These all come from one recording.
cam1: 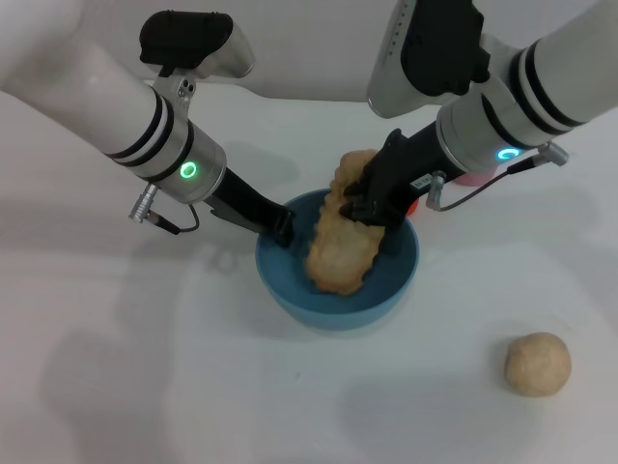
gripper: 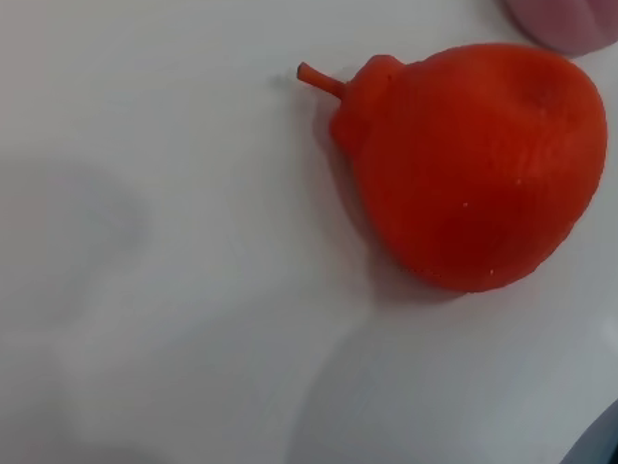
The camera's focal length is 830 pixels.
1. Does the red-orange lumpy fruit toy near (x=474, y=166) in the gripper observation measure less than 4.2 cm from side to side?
No.
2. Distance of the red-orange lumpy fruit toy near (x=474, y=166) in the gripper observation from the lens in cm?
24.8 cm.
